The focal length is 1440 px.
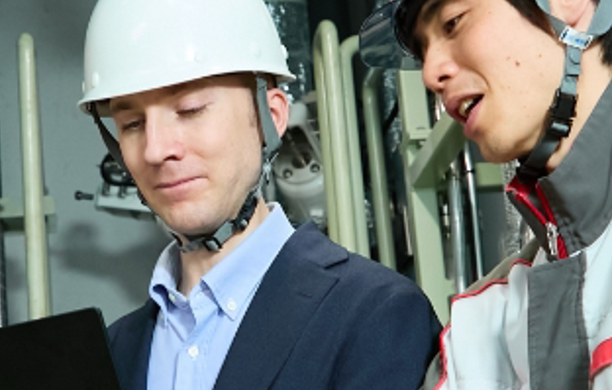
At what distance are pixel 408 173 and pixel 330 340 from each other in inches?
83.5

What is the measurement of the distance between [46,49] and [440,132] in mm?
1677

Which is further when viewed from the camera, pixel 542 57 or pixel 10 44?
pixel 10 44

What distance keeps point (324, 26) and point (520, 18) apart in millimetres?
1931

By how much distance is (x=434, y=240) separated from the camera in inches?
150

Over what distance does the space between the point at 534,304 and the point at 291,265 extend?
37 centimetres

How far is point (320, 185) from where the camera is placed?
3.90 meters

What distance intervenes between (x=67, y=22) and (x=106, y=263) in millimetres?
809

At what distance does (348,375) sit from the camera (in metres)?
1.57

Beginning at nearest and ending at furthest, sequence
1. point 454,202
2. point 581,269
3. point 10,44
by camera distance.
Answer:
1. point 581,269
2. point 454,202
3. point 10,44

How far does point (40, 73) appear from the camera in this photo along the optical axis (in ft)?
14.8

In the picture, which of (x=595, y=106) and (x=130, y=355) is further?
(x=130, y=355)

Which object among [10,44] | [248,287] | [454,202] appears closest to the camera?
[248,287]

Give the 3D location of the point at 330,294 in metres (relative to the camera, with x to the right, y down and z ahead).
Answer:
(0.03, 0.11, 1.66)

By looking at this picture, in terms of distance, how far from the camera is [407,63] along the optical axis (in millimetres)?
1868

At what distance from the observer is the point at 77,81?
4512 mm

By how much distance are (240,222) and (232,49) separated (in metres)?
0.23

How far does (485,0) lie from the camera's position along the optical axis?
1.56 m

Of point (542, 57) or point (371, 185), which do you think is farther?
point (371, 185)

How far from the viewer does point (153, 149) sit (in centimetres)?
177

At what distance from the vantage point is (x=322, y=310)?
64.4 inches

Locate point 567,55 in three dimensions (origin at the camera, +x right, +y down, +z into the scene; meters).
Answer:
(0.27, -0.14, 1.50)

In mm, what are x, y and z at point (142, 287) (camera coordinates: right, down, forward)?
(-495, 279, 4318)
